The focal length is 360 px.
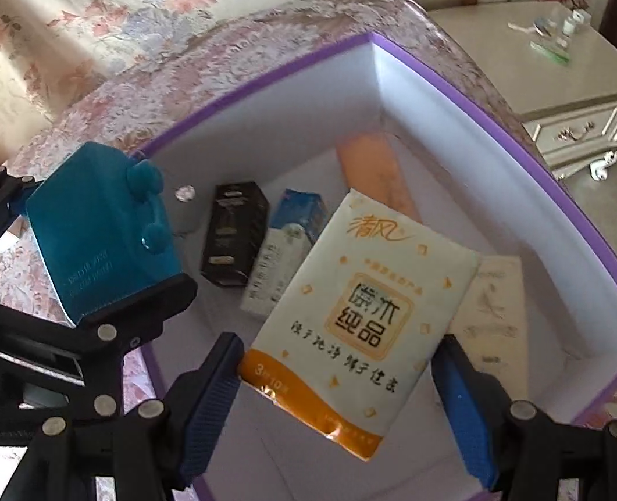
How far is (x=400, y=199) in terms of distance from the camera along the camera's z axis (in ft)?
0.868

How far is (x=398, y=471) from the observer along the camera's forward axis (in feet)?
0.690

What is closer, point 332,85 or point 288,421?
point 288,421

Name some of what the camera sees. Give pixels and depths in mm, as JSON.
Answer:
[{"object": "white side cabinet", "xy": [583, 85], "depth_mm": 574}, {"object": "cream box", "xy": [496, 329], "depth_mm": 189}, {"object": "teal box", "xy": [100, 225], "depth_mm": 125}, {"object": "black box", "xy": [234, 242], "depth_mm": 274}]

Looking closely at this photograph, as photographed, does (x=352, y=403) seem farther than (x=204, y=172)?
No

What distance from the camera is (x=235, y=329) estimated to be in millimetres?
284

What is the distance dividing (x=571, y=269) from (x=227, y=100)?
0.855 ft

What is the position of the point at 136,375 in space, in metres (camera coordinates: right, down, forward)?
(-0.163, 0.116, 0.294)

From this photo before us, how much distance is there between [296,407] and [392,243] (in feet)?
0.187

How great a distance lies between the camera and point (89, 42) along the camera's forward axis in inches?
24.68

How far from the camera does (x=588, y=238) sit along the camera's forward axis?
147 millimetres

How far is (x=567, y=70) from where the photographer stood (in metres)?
0.600

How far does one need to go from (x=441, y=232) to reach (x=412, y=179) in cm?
5.7

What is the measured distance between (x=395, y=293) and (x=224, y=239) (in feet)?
0.653

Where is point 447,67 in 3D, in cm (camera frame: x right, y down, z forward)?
(16.1, -21.9, 36.3)

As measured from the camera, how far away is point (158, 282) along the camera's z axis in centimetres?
13.1

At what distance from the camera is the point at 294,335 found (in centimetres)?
10.4

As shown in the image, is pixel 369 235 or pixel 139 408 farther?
pixel 369 235
